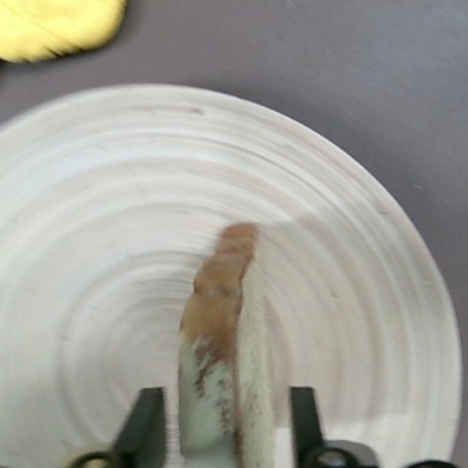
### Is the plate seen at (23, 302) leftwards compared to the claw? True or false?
true

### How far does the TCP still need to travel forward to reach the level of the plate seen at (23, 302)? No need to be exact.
13 centimetres

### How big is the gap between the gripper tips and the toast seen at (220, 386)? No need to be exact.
3 centimetres

